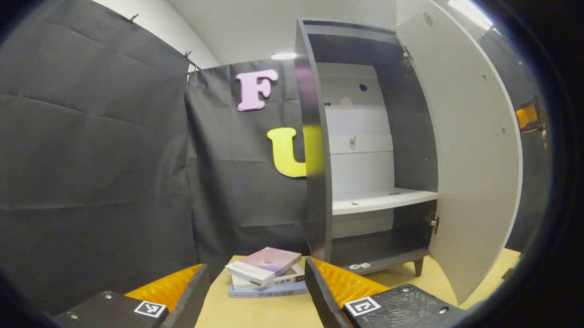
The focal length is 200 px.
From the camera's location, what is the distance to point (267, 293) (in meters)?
0.51

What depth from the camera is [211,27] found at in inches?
81.05

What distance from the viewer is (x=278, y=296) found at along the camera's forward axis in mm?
517

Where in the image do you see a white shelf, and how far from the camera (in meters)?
(383, 200), 0.523 meters

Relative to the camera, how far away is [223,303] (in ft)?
1.46

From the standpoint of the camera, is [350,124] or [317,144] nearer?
[317,144]

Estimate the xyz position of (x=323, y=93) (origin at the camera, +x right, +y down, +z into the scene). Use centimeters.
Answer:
(14.7, -34.3, 80.3)

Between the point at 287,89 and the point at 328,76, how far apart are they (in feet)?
1.66

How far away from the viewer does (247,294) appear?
49.6 centimetres

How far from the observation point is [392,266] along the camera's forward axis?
46.8cm

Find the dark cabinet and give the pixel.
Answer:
[317, 182]

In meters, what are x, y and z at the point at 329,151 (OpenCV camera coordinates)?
(0.092, -0.034, 0.475)

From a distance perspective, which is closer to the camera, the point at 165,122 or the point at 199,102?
the point at 165,122

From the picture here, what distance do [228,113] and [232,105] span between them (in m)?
0.07

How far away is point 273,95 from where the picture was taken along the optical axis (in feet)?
4.10

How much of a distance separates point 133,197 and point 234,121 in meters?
0.80

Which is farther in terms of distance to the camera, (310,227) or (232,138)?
(232,138)

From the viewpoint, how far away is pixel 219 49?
2653 mm

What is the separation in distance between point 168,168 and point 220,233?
0.53 metres
